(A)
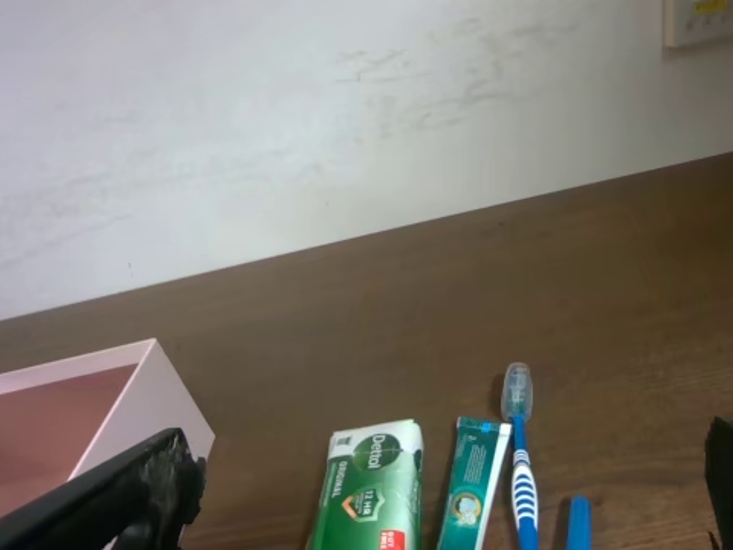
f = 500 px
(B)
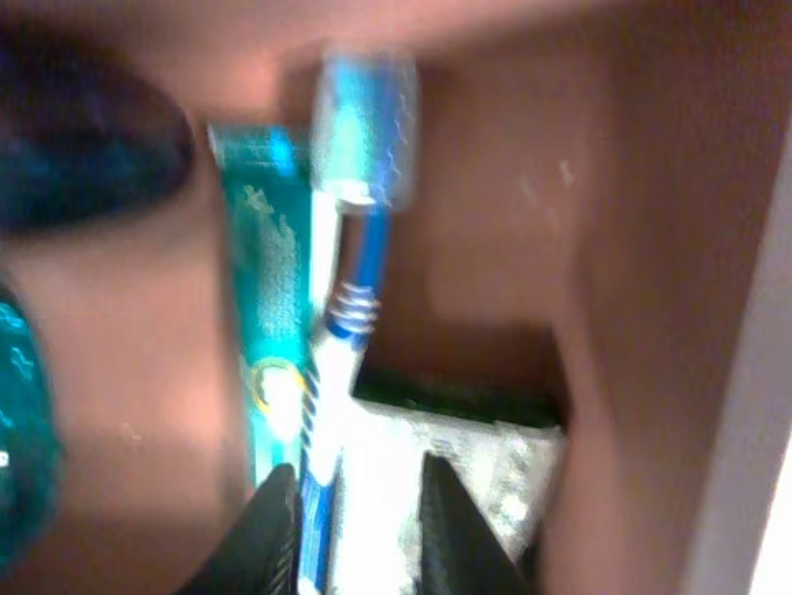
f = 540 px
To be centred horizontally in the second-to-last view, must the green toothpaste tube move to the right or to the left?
left
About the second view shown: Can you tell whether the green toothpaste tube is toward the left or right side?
left
